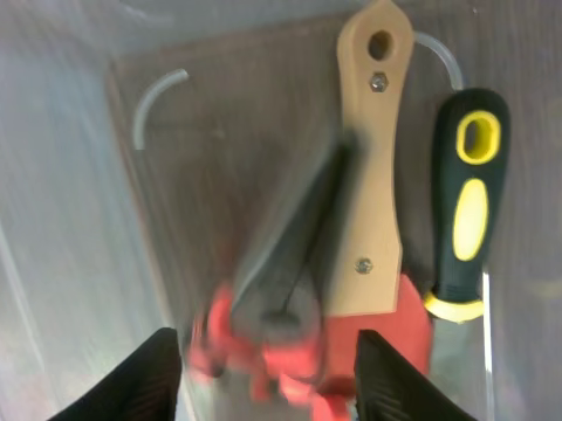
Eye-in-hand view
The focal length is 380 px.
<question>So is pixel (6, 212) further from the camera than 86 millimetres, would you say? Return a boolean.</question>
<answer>true</answer>
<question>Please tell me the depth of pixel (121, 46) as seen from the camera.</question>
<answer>153 millimetres</answer>
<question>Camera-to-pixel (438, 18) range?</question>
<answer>169 millimetres</answer>
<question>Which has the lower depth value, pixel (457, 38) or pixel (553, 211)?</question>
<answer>pixel (457, 38)</answer>
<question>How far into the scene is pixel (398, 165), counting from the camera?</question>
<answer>176 millimetres</answer>
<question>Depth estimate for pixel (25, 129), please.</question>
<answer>155 millimetres</answer>
